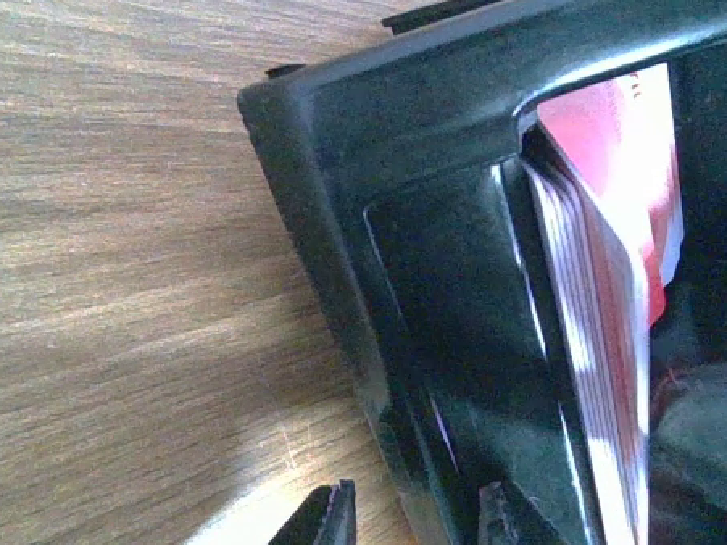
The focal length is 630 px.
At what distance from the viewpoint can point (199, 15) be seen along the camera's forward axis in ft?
0.304

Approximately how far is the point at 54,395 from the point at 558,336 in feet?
0.207

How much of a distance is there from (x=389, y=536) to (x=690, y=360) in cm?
10.5

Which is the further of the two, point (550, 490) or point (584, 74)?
point (550, 490)

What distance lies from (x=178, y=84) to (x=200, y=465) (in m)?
0.055

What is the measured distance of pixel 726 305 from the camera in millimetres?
187

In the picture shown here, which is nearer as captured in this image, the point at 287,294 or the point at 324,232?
the point at 324,232

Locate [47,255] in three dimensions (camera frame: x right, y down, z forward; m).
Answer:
(-0.038, -0.002, 0.079)

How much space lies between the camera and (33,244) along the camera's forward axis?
78mm

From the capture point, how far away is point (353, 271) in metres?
0.072

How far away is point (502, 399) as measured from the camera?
81 mm

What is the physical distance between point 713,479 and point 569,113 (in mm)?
83

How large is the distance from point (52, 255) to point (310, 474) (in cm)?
5.7

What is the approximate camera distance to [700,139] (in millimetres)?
190

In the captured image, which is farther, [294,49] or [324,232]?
[294,49]

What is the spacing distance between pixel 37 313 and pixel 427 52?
0.181ft

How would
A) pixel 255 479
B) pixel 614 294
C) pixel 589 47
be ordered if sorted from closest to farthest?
pixel 589 47
pixel 614 294
pixel 255 479

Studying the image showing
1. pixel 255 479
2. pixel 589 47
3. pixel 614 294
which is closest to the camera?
pixel 589 47

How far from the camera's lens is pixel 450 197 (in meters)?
0.069

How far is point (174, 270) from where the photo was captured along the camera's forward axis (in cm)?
9.1

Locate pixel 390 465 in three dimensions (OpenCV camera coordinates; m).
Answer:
(0.004, 0.027, 0.088)

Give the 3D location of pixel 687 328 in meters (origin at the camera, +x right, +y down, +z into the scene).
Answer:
(0.099, 0.017, 0.186)

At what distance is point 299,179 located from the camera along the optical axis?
0.069 metres
